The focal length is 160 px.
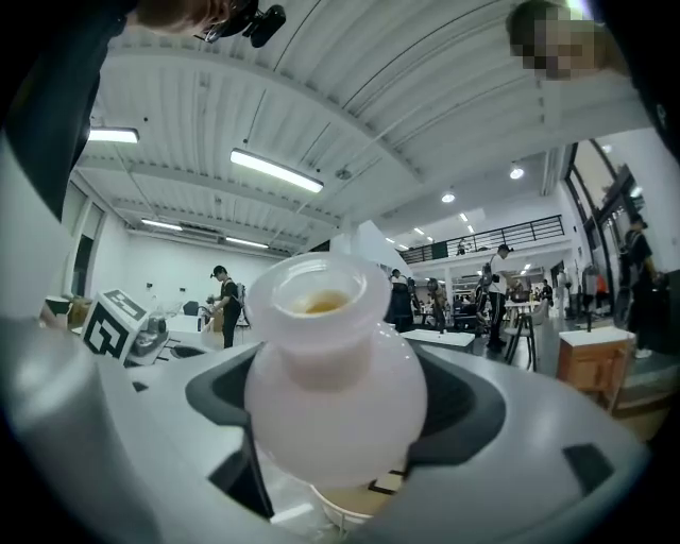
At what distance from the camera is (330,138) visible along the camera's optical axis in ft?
4.95

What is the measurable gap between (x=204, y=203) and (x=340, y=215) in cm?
295.6

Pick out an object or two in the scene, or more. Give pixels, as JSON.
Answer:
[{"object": "container", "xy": [334, 372]}]

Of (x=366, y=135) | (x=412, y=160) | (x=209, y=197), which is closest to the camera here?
(x=366, y=135)

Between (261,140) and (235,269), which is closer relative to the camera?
(261,140)

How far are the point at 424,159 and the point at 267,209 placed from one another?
116.36 inches

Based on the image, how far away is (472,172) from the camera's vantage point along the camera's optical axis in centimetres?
143.3

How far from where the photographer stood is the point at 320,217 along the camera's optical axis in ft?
10.24

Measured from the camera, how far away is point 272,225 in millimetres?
3809

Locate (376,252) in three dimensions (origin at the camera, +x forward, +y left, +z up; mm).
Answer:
(4574, -1034, 487)

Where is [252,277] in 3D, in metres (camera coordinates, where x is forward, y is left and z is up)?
(4.986, 2.990, -0.296)

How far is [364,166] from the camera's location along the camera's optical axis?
1.92 meters

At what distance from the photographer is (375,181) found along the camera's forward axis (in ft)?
7.18

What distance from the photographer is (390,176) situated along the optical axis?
2.07m

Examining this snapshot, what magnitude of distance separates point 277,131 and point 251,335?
14.673ft

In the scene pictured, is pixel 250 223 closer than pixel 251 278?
Yes

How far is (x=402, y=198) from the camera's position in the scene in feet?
7.21

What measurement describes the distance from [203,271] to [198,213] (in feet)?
6.60
